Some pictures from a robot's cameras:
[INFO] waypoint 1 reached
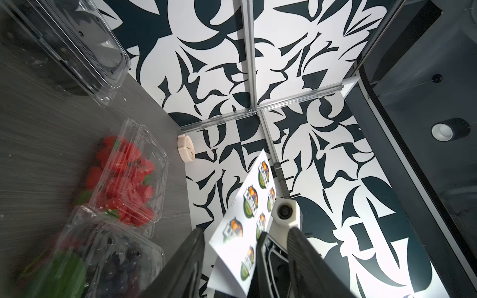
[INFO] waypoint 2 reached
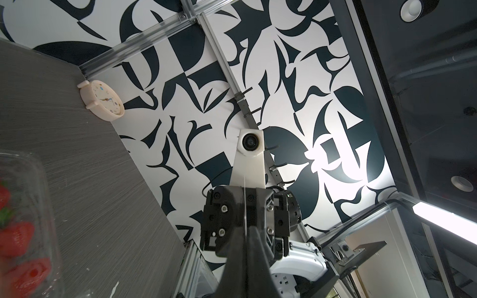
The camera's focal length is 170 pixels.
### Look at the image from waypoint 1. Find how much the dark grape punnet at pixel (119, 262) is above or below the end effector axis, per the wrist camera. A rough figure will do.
down 178 millimetres

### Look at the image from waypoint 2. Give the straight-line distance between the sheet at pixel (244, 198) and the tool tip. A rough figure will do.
roughly 87 millimetres

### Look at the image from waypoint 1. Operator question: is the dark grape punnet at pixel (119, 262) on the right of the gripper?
nope

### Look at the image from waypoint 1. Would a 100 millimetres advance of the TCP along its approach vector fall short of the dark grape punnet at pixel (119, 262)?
nope

